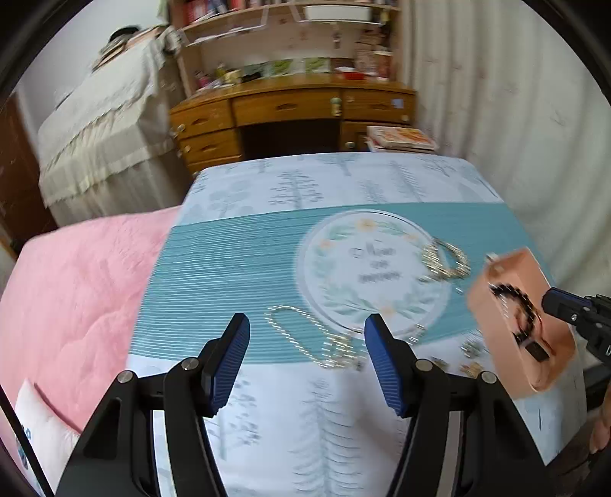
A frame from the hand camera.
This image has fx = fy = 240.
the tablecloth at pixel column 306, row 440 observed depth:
7 in
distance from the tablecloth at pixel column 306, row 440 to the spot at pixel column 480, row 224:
16 in
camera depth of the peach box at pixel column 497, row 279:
10 in
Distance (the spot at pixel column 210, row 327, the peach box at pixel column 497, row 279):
15 in
